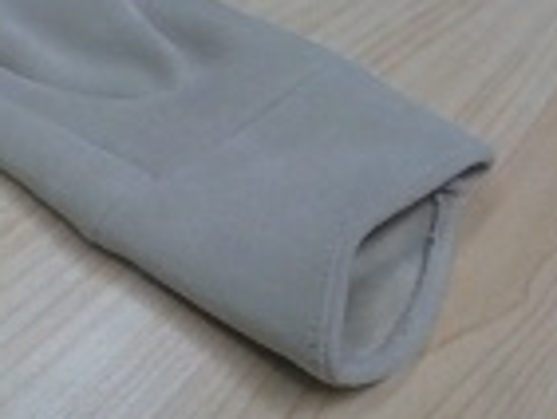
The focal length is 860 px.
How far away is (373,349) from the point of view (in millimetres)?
166

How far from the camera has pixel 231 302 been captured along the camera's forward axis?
0.538 feet

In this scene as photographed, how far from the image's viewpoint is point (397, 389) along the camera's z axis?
16.2 centimetres

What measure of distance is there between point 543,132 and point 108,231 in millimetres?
122

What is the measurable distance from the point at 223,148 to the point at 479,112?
0.242ft

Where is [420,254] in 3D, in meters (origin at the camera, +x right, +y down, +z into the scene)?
(0.030, 0.010, 0.191)

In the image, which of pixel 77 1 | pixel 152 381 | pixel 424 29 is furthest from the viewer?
pixel 424 29

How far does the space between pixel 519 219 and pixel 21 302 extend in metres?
0.116

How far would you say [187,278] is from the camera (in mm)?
168

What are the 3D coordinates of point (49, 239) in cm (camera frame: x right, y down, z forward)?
(-4.7, 0.6, 17.3)

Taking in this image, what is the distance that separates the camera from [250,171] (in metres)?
0.199

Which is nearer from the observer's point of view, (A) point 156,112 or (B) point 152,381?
(B) point 152,381

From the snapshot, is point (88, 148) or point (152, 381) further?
point (88, 148)

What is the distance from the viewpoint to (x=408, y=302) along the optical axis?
0.179 m

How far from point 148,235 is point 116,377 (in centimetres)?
3.6

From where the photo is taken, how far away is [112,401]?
5.77 inches

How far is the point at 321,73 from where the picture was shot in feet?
0.749

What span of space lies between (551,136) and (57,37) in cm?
13.1

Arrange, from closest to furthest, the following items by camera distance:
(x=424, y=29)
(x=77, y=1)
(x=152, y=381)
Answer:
(x=152, y=381), (x=77, y=1), (x=424, y=29)

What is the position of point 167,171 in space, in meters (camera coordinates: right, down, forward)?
(-0.025, -0.008, 0.194)

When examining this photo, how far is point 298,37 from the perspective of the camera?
24.0 centimetres

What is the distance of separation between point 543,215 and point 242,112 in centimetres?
7.6
